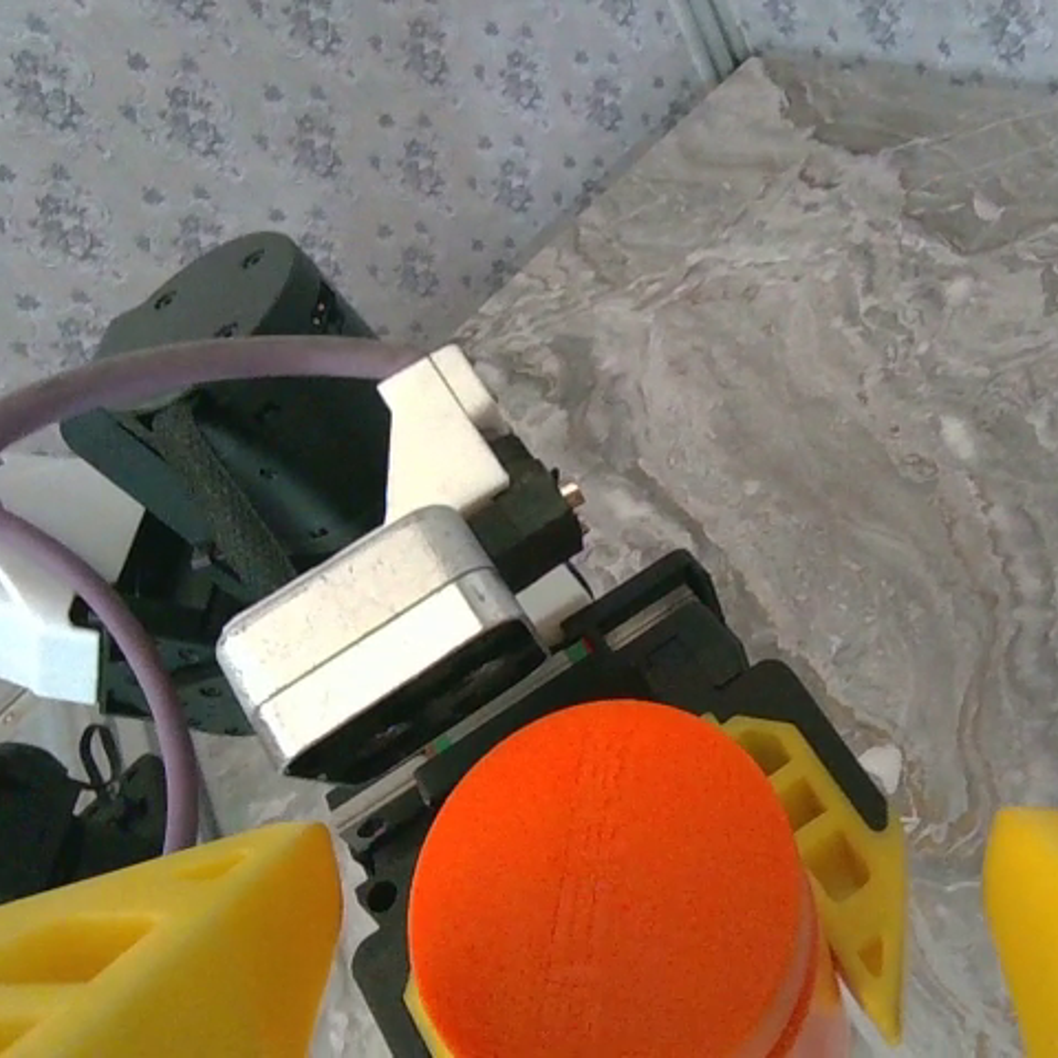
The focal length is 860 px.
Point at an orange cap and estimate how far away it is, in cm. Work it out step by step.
Location: (600, 867)
Opposite edges: (413, 878), (810, 878)
Size in the image = 810 − 413 = 397 px
Actual size ≈ 4.9 cm
Depth = focal length × actual size ÷ size in the image = 860 × 4.9 ÷ 397 = 10.6 cm
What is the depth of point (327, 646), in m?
0.124
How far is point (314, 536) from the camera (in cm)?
21.6
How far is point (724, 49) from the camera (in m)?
0.805
